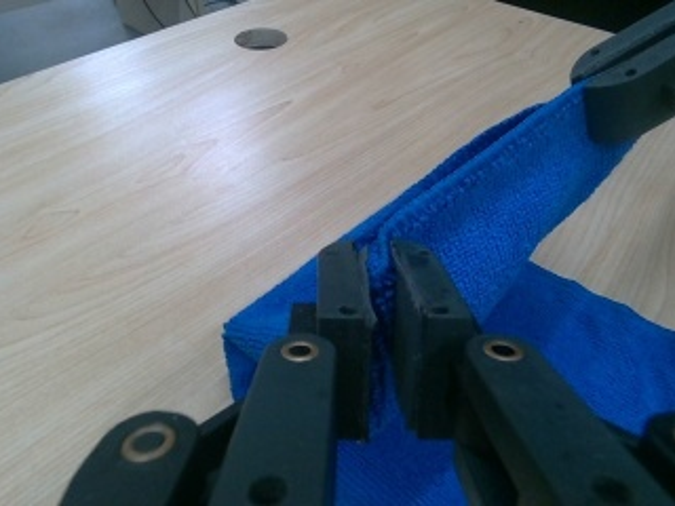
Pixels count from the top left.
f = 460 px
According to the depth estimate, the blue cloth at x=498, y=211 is 12.3 cm from the camera.
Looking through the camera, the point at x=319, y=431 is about 5.5 cm away.
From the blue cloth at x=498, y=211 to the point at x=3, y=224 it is 26.1 cm.
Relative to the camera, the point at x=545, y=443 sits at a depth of 5.1 cm.
